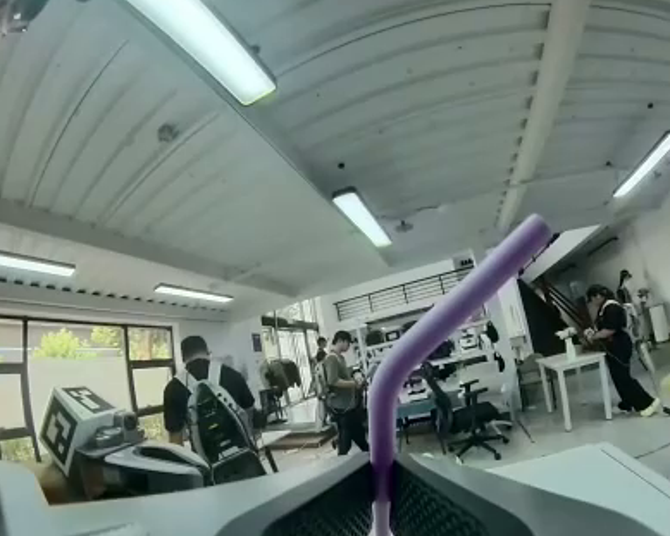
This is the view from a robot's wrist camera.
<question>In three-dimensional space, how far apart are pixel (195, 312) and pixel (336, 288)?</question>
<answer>9.6 ft</answer>
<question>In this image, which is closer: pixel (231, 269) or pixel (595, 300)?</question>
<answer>Pixel (595, 300)</answer>
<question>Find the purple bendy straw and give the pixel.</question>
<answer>(436, 328)</answer>
